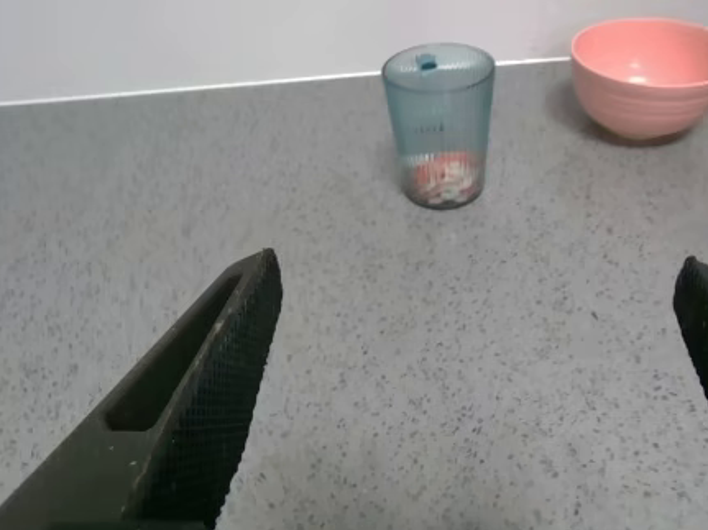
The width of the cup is 7.5 cm.
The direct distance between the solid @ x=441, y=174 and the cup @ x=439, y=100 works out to 6.5 cm.
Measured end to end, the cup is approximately 13.2 cm.
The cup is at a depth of 37.3 cm.
